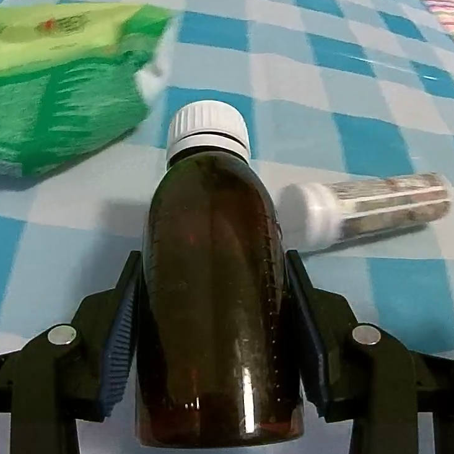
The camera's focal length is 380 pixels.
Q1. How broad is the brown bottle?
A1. 36 millimeters

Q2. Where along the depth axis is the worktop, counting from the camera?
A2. 346 millimeters

